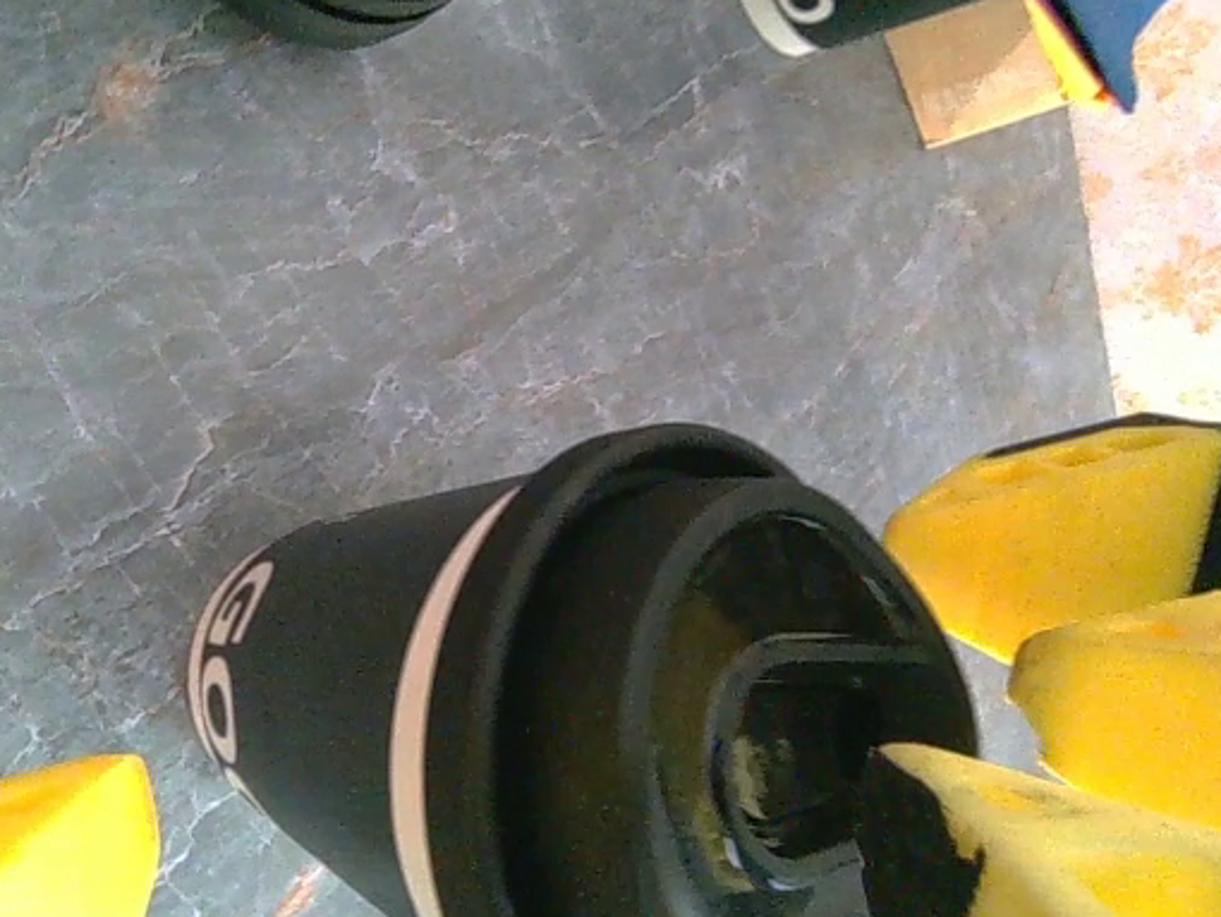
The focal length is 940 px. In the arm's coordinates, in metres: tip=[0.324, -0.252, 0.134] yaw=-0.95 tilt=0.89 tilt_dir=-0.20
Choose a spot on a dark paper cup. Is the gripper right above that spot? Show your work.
Dark paper cup: pixel (566, 709)
Where the gripper would land: (411, 773)
Gap right in the image: about 0.012 m
Gap up in the image: about 0.007 m
Image right, in the arm's axes = (cos(yaw), sin(yaw)) = (cos(-0.95), sin(-0.95)) = (0.582, -0.813)
Image up, in the arm's axes = (-sin(yaw), cos(yaw)) = (0.813, 0.582)
Move = gap right * image right + gap up * image up = 0.012 * (0.582, -0.813) + 0.007 * (0.813, 0.582) = (0.013, -0.006) m
Target = tip + move = (0.324, -0.252) + (0.013, -0.006) = (0.337, -0.258) m
Distance to move = sqrt(0.013^2 + (-0.006)^2) = 0.014 m
Lined up (within 0.02 m)? 0.014 < 0.02, so yes
